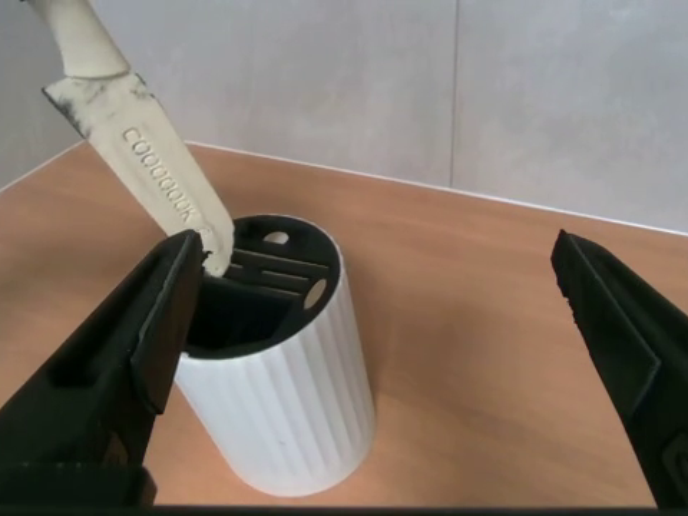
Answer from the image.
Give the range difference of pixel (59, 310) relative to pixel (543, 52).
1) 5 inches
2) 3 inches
1)
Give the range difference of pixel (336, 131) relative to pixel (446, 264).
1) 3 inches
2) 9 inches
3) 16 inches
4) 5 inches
4)
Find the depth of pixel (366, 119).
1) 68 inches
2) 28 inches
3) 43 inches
2)
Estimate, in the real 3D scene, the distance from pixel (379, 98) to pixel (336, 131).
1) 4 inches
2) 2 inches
1)
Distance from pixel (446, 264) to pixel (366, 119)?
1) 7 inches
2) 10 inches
2)
